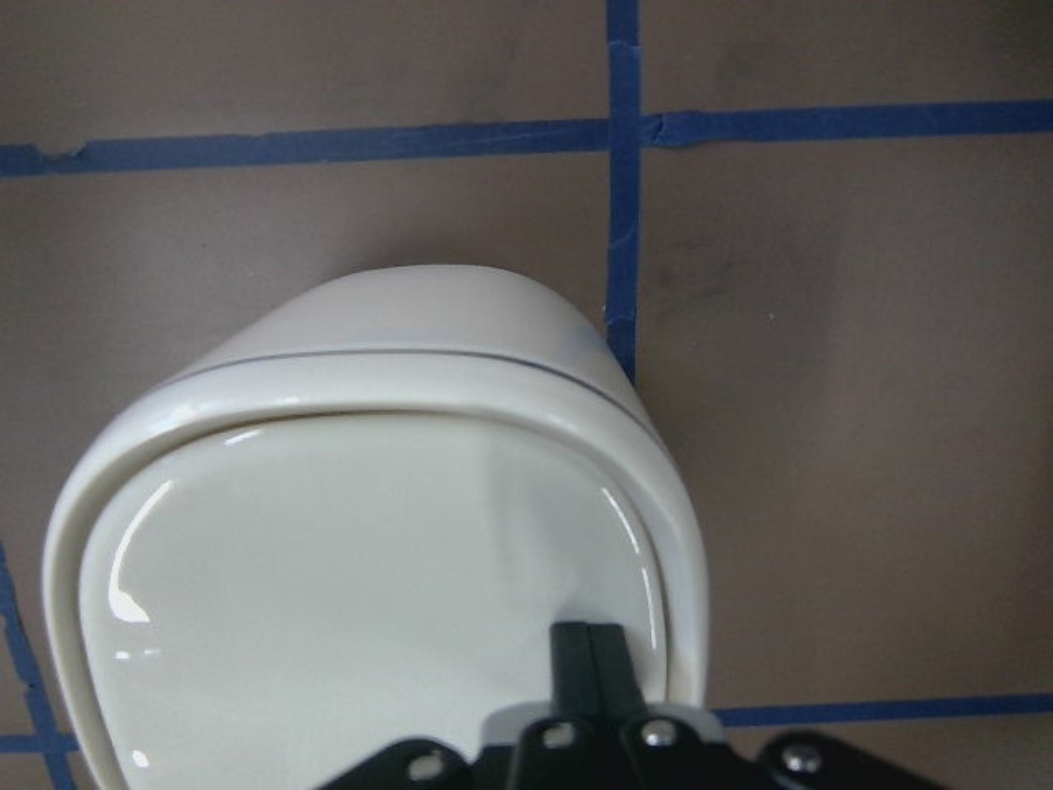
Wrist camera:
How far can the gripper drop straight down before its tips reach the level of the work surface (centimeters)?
12.5
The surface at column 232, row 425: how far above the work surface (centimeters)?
12.9
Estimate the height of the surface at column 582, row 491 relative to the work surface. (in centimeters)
12.8
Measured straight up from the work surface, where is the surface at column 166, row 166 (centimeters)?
0.0
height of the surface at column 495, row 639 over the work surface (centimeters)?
12.9
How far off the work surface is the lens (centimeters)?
25.4
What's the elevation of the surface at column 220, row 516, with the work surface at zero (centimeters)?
13.0
